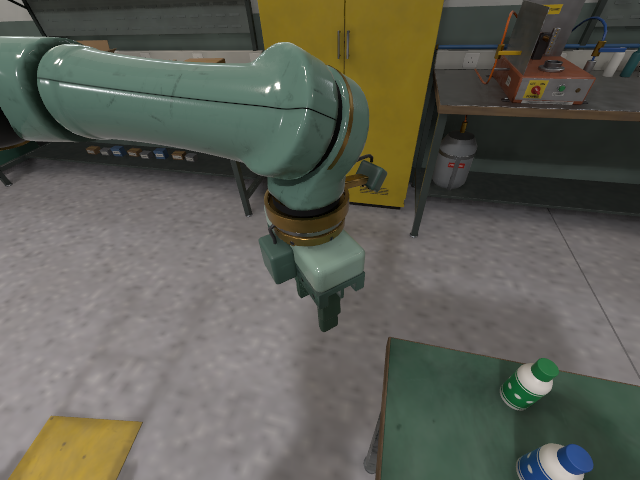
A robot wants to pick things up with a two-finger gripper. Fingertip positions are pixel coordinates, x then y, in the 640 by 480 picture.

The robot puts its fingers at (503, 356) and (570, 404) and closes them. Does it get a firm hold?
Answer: Yes

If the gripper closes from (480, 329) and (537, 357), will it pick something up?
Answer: No

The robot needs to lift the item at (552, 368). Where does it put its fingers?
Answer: [[513, 359], [557, 399]]

